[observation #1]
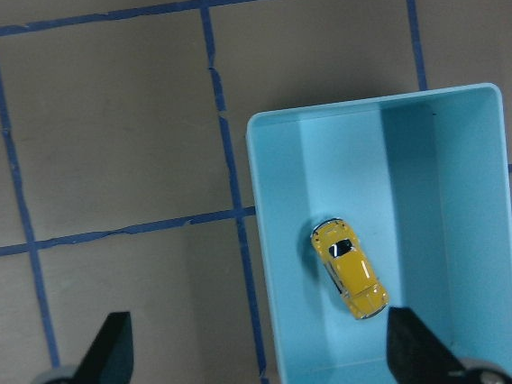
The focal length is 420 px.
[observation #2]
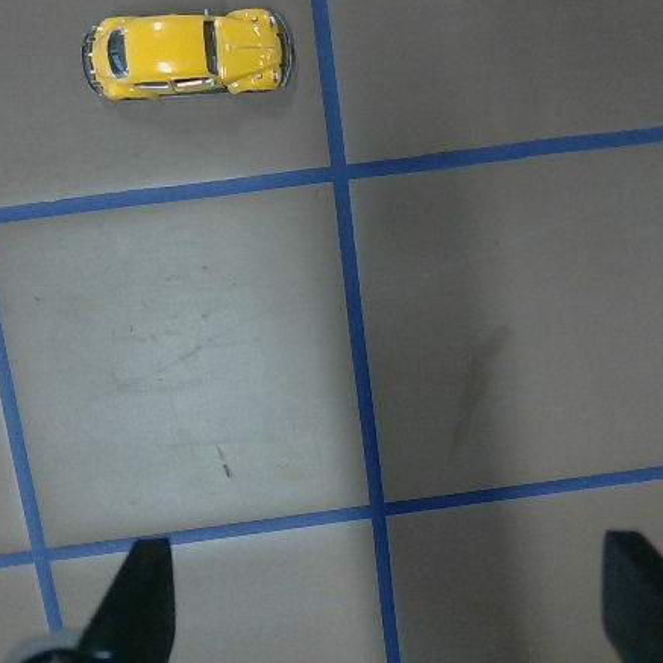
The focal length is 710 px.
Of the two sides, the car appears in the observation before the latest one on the right.
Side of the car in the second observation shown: left.
